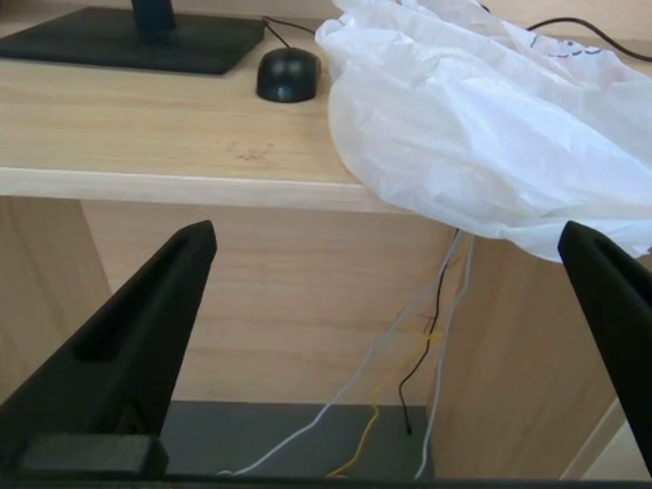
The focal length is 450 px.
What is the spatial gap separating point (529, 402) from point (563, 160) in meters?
0.476

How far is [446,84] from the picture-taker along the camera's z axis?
0.204m

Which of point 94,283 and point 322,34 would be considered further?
point 94,283

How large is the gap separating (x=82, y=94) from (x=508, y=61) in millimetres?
313

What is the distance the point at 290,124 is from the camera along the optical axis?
326 mm

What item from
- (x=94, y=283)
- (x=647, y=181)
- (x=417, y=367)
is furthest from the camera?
(x=417, y=367)

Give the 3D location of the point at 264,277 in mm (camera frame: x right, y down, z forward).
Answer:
(-124, 68, 896)

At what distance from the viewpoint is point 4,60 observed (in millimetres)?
414

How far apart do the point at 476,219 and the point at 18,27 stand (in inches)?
21.01

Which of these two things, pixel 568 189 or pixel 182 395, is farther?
pixel 182 395

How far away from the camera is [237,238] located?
0.845 meters

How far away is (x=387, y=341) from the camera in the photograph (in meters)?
0.973

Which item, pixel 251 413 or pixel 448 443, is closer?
pixel 448 443

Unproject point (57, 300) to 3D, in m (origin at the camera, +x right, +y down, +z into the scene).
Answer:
(-0.454, 0.096, 0.775)

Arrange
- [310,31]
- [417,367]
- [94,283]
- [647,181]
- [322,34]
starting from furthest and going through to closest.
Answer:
[417,367]
[94,283]
[310,31]
[322,34]
[647,181]

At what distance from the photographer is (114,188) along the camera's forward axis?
267mm

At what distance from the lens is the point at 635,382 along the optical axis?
0.088 metres

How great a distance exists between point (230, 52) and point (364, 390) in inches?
33.58

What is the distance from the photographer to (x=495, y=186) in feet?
0.680

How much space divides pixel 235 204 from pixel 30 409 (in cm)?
20.3

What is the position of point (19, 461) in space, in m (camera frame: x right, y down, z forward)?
(-0.042, 0.030, 0.063)

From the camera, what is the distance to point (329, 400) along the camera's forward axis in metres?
1.104

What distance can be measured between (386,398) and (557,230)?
95.8cm
